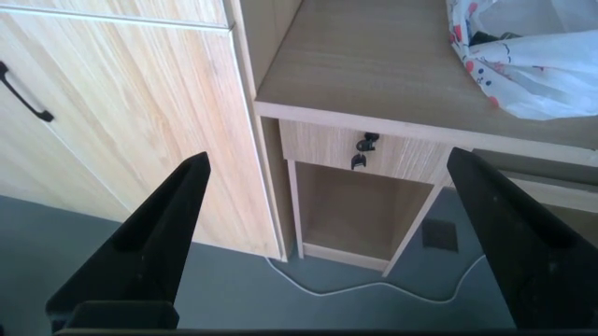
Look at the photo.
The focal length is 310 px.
<question>Depth reading at the grey floor @ (281, 299) (mm)?</question>
<answer>945 mm</answer>
<question>I'd like the distance from the camera to pixel (302, 74). Give it in mm.</question>
<answer>479 mm</answer>
<question>Does pixel (470, 91) sit beyond the 1000 mm mark from the camera?</question>
<answer>no</answer>
